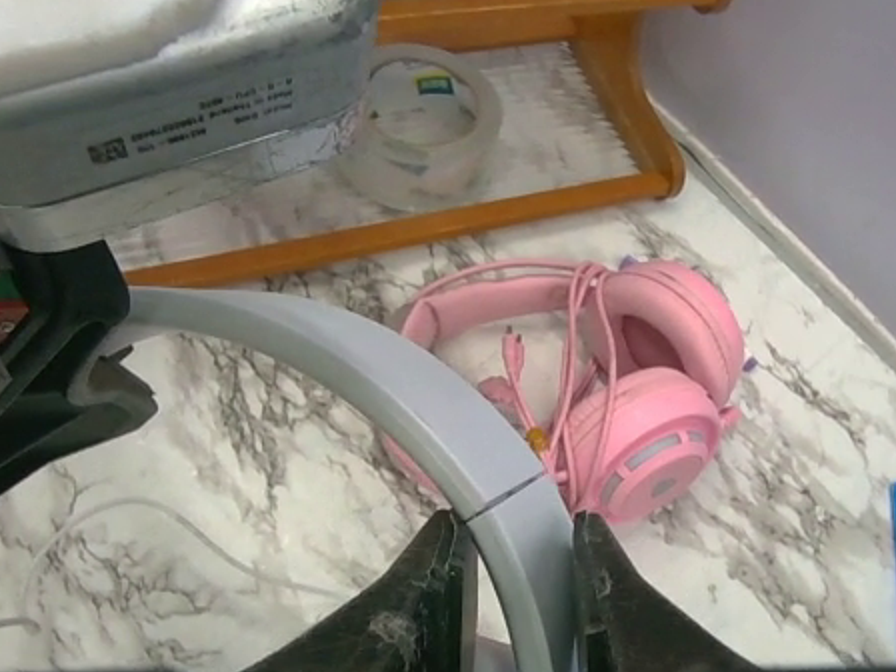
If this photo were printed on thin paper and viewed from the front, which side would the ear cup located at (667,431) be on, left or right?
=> right
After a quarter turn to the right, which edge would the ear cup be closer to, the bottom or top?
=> bottom
